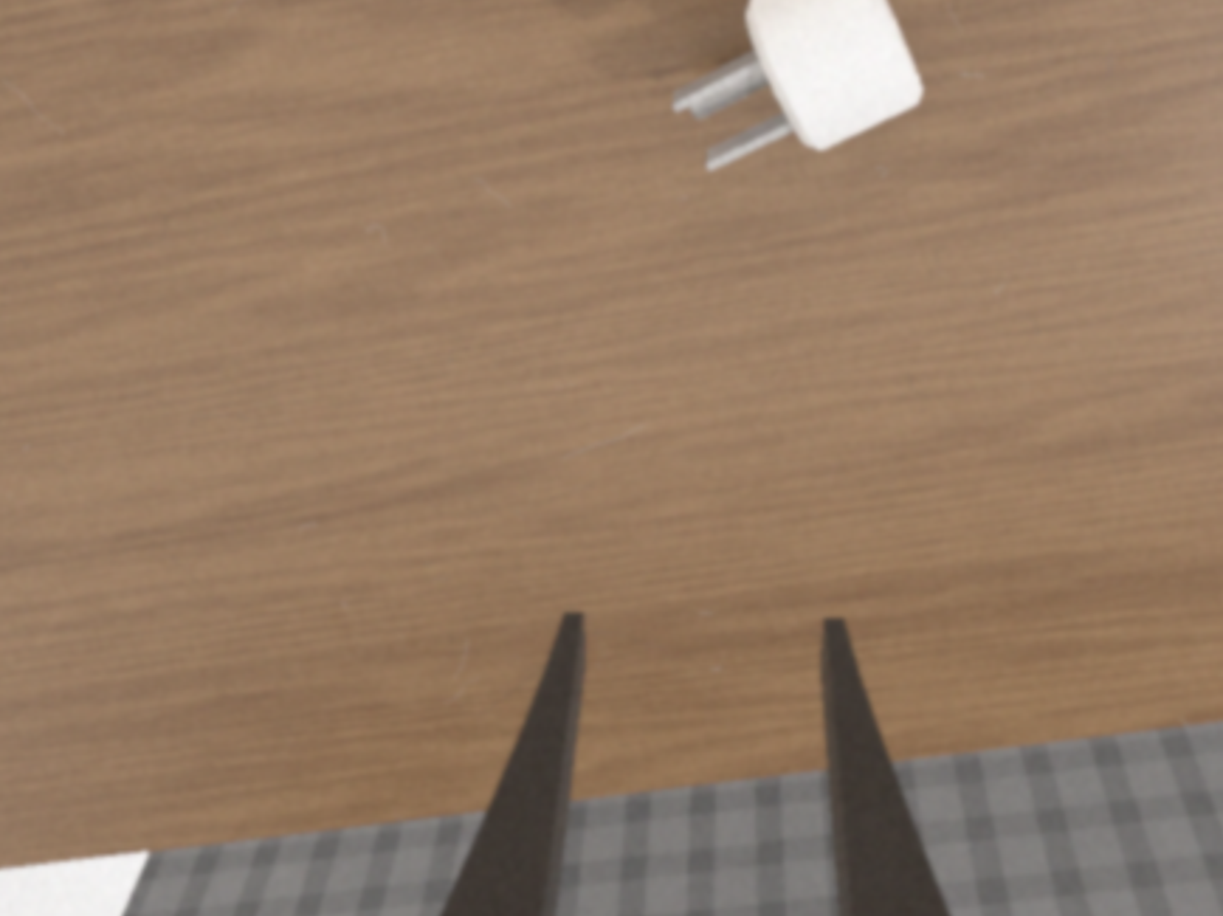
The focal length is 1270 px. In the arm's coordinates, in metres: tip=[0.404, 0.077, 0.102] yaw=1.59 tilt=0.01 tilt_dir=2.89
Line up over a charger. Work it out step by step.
Charger: pixel (815, 60)
Going straight down, the gripper lands at: (712, 179)
Gap right in the picture ≈ 0.017 m
Gap up in the picture ≈ 0.035 m
Picture right, in the arm's axes = (cos(yaw), sin(yaw)) = (cos(1.59), sin(1.59)) = (-0.019, 1.000)
Picture up, in the arm's axes = (-sin(yaw), cos(yaw)) = (-1.000, -0.019)
Move = gap right * picture right + gap up * picture up = 0.017 * (-0.019, 1.000) + 0.035 * (-1.000, -0.019) = (-0.035, 0.016) m
New position = tip + move = (0.404, 0.077) + (-0.035, 0.016) = (0.369, 0.093) m
Length of the move = sqrt((-0.035)^2 + 0.016^2) = 0.038 m
Lined up to begin with (within 0.02 m)? 0.038 >= 0.02, so no
